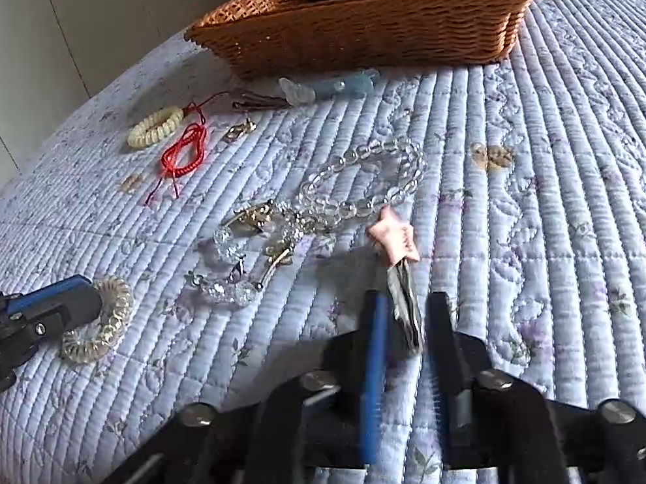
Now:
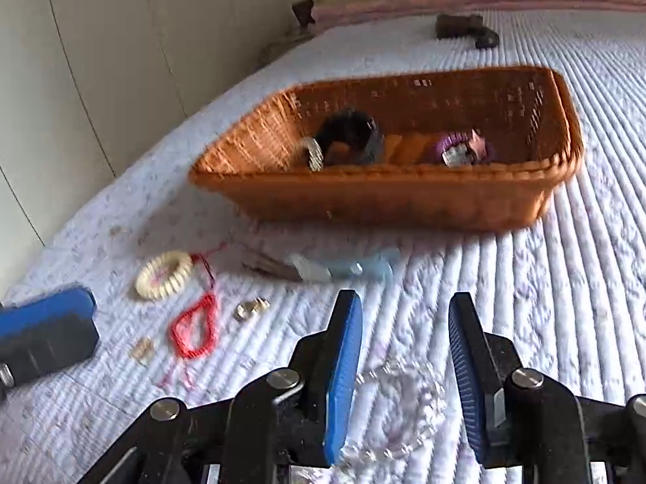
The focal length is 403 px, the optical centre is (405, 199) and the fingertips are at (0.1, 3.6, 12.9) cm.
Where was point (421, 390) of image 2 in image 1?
[401, 162]
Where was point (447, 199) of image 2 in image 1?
[420, 23]
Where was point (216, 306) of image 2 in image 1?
[205, 136]
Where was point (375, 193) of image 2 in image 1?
[357, 21]
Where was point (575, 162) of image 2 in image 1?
out of view
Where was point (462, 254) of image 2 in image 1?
[437, 77]
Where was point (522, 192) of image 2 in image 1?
[488, 15]
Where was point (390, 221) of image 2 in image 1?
[371, 60]
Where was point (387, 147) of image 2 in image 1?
out of view
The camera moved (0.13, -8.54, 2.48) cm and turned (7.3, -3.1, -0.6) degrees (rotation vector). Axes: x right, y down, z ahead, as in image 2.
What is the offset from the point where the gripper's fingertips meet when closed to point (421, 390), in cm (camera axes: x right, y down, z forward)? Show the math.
In image 1: (401, 162)
Lens distortion: too large to triangulate
Estimated depth ~ 17.9 cm
Right of the camera ~ 0.8 cm
Down from the camera ~ 9.2 cm
Offset = (right, down, depth) - fingertips = (0.8, 9.2, 17.9) - (0.1, 3.6, 12.9) = (0.7, 5.6, 5.0) cm
Would closing now pinch that exact spot? no
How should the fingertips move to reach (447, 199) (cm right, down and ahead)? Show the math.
In image 1: (420, 23)
Lens distortion: too large to triangulate
Estimated depth ~ 23.8 cm
Right of the camera = (x - centre x) * depth / focal length = (447 - 405) * 23.8 / 403 = 2.5 cm
Down from the camera = (y - centre y) * depth / focal length = (199 - 199) * 23.8 / 403 = 0.0 cm
Offset = (right, down, depth) - fingertips = (2.5, 0.0, 23.8) - (0.1, 3.6, 12.9) = (2.4, -3.6, 10.9) cm
Would closing now pinch that exact spot? no
